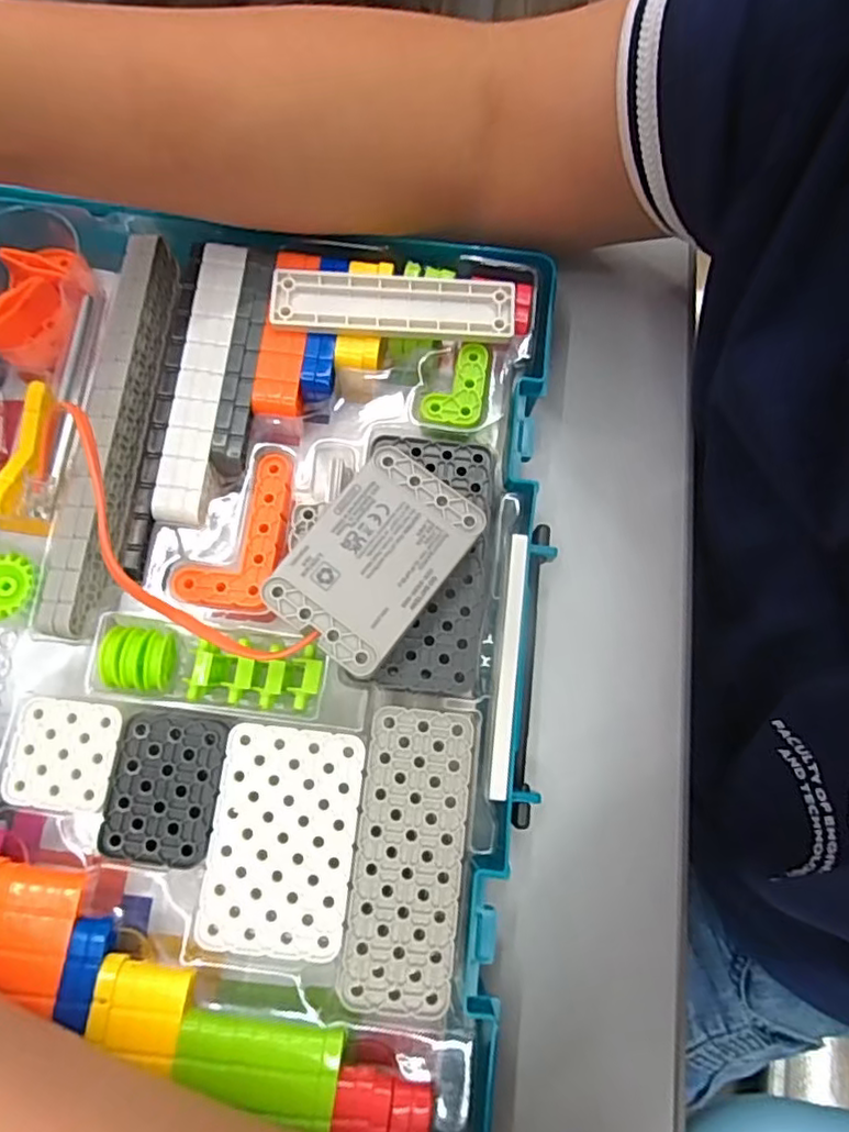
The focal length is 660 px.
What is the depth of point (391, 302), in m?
0.273
